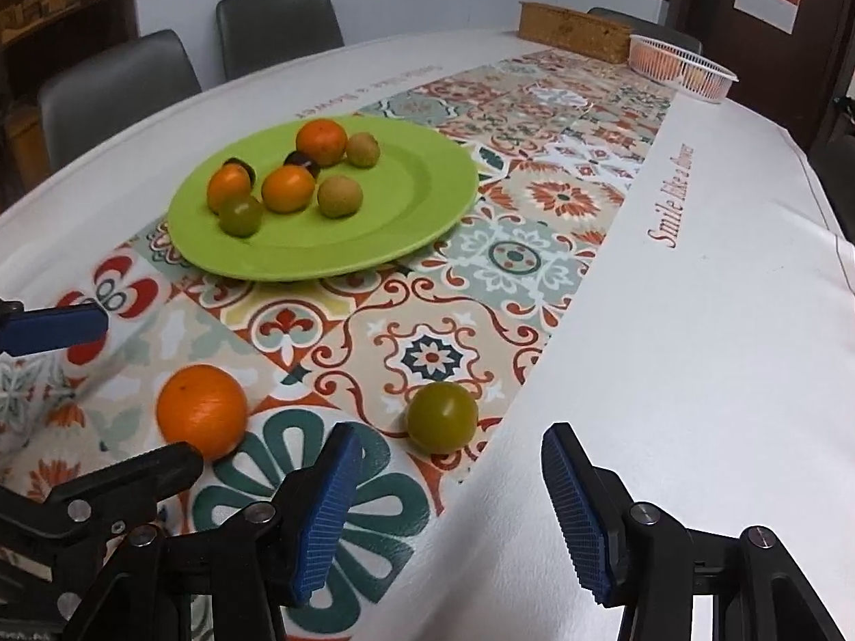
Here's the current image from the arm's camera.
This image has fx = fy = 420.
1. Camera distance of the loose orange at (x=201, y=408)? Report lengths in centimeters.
13.3 cm
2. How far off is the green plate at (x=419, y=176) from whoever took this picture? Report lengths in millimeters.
293 mm
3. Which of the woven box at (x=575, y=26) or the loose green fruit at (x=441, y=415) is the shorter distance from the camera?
the loose green fruit
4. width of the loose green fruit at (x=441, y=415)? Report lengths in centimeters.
3.1 cm
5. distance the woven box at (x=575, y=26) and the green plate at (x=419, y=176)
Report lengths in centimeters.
77.2 cm
